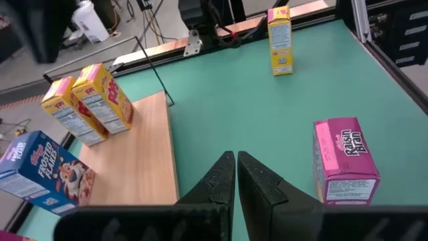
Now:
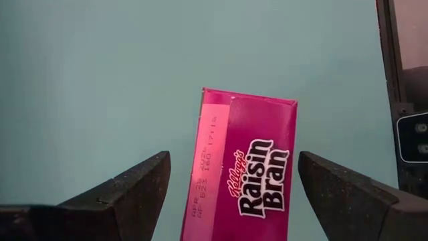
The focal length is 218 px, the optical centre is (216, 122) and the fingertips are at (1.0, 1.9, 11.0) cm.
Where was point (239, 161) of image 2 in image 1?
[339, 138]
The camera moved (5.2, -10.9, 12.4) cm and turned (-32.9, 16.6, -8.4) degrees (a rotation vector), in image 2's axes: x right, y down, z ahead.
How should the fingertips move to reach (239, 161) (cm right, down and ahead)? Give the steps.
Same point in image 1: (339, 138)
Lens distortion: small
Corrected for the turn = (339, 138) rotated by (32.9, -16.6, 8.4) degrees = (279, 23)
Disparity in y = 23 - 161 = -138 px
Pixels from centre = 23 - 122 = -99 px
Depth = (focal length * move down - pixels from centre * move ahead) / disparity = (218 * (-10.9) - (-99) * 12.4) / (-138) = (-2376.2 - (-1227.6)) / (-138) = -1148.6 / (-138) = 8.3 cm
Right of the camera = (x - centre x) * depth / focal length = (239 - 216) * 8.3 / 218 = 0.9 cm
Down from the camera = (y - centre y) * depth / focal length = (161 - 122) * 8.3 / 218 = 1.5 cm
From the fingertips = (right, down, depth) - fingertips = (0.9, 1.5, 8.3) - (1.0, 1.9, 11.0) = (-0.1, -0.4, -2.7) cm
Between the fingers? maybe
